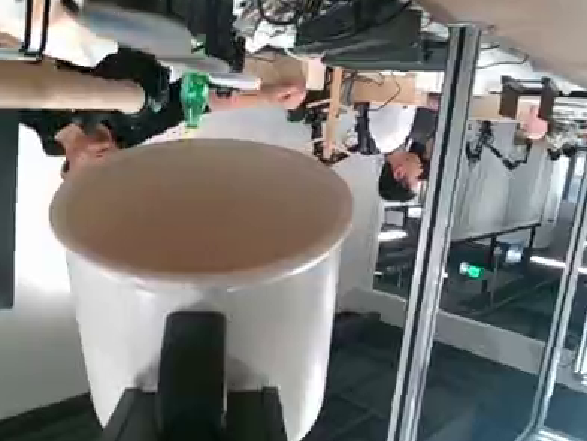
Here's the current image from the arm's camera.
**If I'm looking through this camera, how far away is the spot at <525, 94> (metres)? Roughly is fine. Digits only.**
2.69

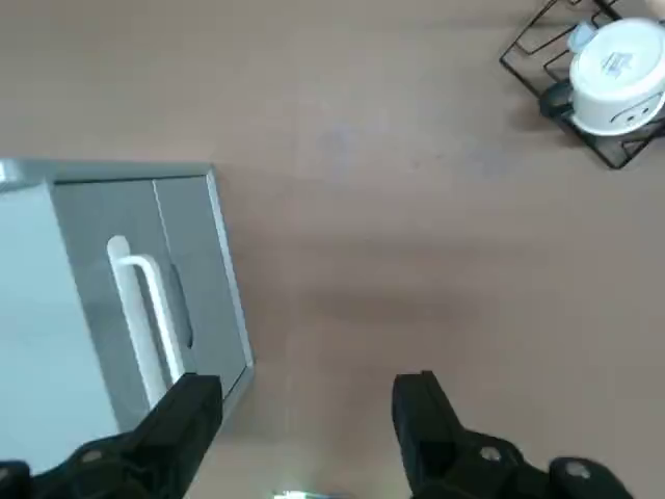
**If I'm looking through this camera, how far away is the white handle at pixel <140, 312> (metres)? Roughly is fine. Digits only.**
0.39

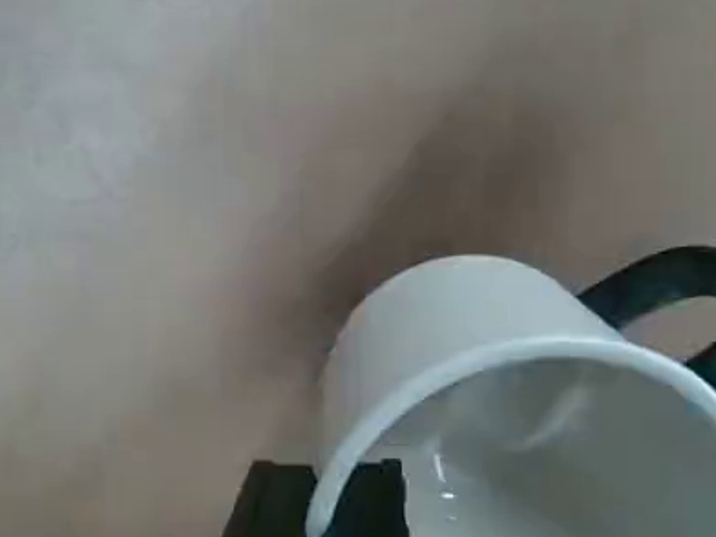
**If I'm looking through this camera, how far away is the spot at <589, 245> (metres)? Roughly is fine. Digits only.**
0.23

